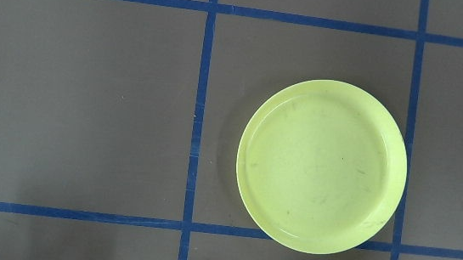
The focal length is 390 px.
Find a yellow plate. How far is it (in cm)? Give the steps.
Position in the image: (321, 166)
Endpoints: (321, 80), (321, 252)
Span in pixels = 252 − 80 = 172 px
Physical span ≈ 18.4 cm
Depth = focal length × physical span / span in pixels = 390 × 18.4 / 172 = 41.7 cm
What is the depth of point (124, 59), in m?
0.416
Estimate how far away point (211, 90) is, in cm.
42.2
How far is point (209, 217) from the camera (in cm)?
42.7
